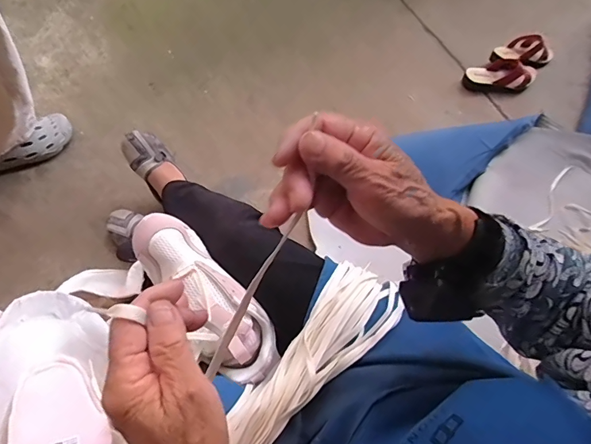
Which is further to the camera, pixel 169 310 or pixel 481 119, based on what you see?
pixel 481 119

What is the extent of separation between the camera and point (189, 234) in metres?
0.53

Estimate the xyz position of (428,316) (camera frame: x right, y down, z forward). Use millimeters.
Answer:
(97, 69, 297)

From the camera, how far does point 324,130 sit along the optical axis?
24.7cm

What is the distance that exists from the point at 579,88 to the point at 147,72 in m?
1.36

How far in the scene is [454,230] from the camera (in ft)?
0.93

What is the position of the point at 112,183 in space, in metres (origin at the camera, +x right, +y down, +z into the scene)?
(-0.446, -0.094, 0.969)

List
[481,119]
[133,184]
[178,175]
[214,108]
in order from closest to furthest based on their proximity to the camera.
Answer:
[178,175], [133,184], [214,108], [481,119]

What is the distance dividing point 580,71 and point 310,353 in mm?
1436

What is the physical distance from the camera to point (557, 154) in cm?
110.3

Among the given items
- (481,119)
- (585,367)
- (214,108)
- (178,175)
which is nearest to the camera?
(585,367)

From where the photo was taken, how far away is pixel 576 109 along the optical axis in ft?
4.28

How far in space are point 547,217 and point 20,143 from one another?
1315mm

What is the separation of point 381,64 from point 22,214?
1.22 meters

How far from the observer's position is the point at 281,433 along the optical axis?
1.402ft

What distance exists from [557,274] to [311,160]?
233mm

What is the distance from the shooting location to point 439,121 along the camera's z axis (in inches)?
48.13

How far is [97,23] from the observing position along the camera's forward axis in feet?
4.06

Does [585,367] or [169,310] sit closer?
[169,310]

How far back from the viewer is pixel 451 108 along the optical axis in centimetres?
119.3

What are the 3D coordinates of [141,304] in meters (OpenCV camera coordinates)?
(-0.092, 0.049, 0.238)

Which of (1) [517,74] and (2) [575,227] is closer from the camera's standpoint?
(2) [575,227]

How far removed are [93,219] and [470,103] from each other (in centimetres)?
110.0
